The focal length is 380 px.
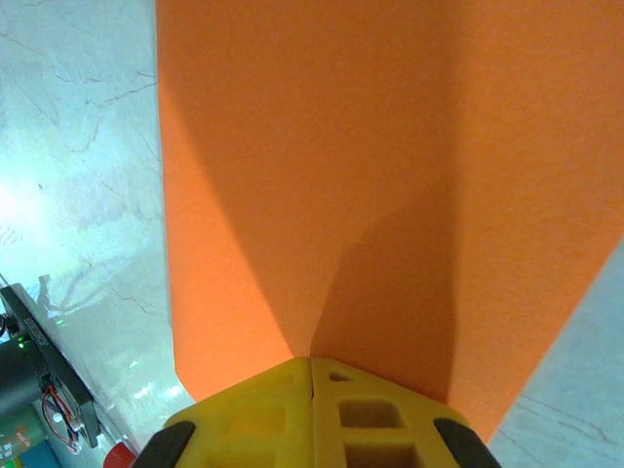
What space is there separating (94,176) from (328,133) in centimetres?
11.6

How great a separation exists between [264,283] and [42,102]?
13.4cm

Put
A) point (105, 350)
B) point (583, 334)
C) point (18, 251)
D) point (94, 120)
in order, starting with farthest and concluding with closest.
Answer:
point (18, 251)
point (105, 350)
point (94, 120)
point (583, 334)

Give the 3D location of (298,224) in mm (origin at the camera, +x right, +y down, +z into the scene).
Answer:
(-2, -2, 78)

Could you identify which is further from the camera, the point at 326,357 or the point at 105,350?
the point at 105,350

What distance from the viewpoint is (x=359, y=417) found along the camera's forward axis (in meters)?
0.073

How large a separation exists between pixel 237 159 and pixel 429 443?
0.065m

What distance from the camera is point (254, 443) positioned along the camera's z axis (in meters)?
0.059

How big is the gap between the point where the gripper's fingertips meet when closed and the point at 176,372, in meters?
0.087

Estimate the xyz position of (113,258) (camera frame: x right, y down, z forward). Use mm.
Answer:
(-82, 10, 162)

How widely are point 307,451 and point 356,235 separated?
0.118ft

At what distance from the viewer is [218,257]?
0.103 metres

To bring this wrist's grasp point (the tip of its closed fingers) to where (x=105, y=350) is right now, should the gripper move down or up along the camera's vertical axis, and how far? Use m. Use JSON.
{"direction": "down", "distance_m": 0.032}

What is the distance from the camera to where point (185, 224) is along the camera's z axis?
0.359 ft

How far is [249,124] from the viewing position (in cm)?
7.9

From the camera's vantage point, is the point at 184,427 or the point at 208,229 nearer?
the point at 184,427

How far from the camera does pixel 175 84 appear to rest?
0.091m

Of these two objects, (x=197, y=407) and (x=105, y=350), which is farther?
(x=105, y=350)

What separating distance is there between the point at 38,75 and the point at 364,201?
152 millimetres

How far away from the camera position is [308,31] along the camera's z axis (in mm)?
63

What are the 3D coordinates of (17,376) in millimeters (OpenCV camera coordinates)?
(-255, 124, 332)

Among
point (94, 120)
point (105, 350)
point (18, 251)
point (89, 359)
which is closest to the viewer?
point (94, 120)

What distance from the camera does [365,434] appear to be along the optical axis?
6.0cm

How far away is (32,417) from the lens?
0.650 m

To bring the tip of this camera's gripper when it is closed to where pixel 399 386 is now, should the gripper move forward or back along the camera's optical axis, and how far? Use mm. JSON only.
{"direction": "back", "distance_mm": 18}

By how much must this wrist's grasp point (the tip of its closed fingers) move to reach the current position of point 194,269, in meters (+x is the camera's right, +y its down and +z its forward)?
(-0.035, -0.025, 0.022)

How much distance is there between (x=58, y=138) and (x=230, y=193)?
4.47 inches
